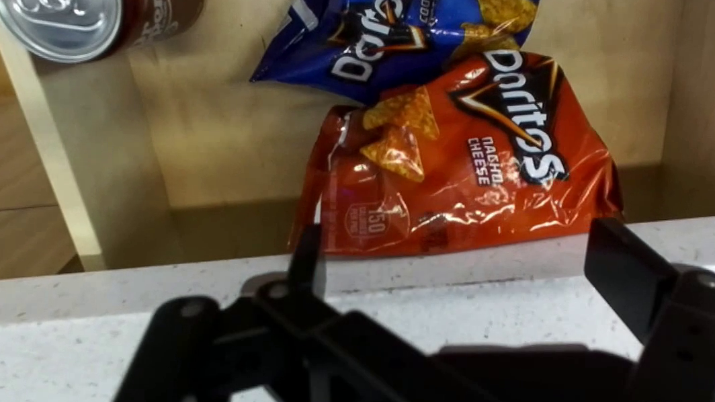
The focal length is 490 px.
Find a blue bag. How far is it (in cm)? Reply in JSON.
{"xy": [400, 9], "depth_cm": 24.6}
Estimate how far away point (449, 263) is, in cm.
20.8
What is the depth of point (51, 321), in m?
0.200
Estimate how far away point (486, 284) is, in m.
0.195
